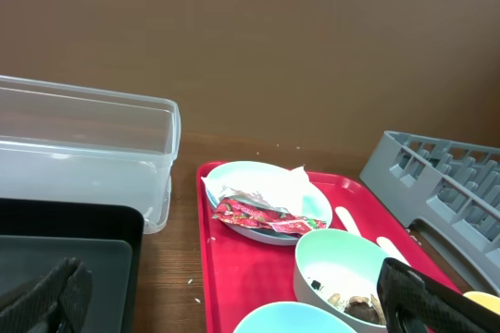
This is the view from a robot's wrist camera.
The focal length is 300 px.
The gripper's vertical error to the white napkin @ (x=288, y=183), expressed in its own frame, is 17 cm down.
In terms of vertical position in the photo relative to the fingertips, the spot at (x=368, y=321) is further down.
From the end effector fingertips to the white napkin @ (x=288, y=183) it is 40 cm.
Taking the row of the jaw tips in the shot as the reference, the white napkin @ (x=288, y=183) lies above it.
